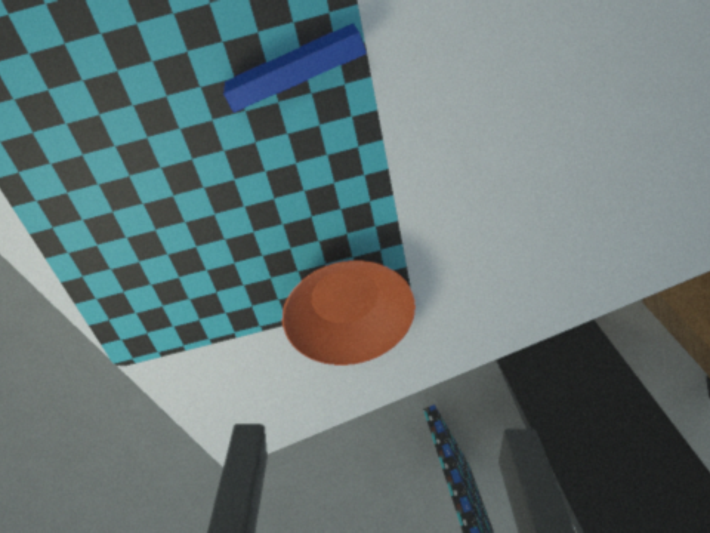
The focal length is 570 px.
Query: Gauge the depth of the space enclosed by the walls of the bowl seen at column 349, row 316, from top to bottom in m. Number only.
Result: 0.032
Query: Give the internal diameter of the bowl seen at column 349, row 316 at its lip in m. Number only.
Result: 0.130
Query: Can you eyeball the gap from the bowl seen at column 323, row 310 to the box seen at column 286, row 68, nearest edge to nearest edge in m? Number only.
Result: 0.163
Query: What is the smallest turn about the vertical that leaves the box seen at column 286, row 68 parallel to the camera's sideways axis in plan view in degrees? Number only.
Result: 20
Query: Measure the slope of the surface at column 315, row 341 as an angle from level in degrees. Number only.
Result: 46
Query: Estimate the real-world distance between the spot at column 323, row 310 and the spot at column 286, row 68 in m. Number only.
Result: 0.260
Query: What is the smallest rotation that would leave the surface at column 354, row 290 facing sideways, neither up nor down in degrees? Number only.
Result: 90
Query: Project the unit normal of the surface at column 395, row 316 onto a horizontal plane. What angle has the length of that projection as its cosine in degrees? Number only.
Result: 44
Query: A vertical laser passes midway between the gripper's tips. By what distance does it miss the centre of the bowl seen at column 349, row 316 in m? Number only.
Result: 0.239
